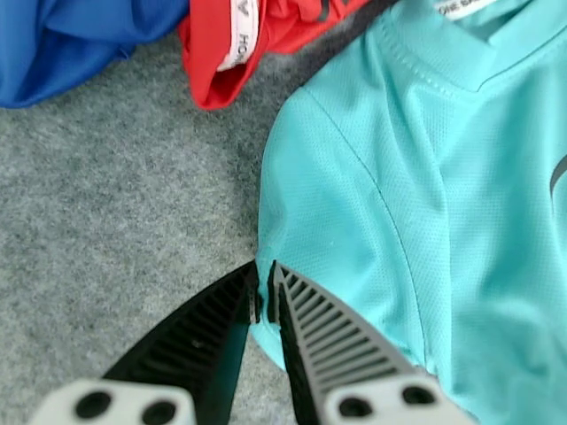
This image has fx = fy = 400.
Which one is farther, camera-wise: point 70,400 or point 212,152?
point 212,152

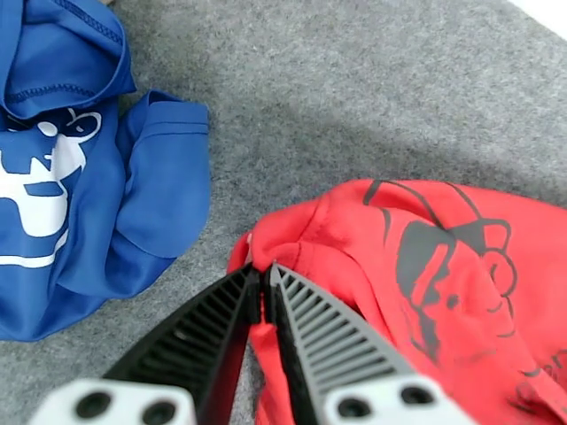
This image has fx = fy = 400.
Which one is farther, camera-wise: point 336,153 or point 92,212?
point 336,153

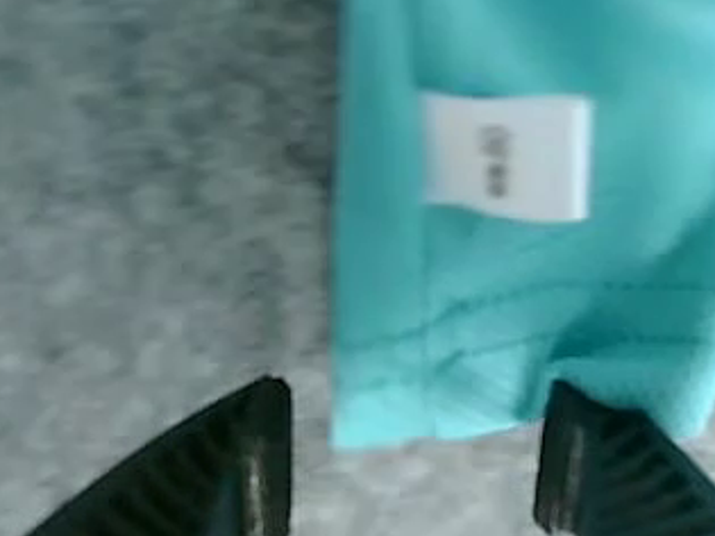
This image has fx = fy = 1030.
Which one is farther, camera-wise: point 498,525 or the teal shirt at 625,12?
point 498,525

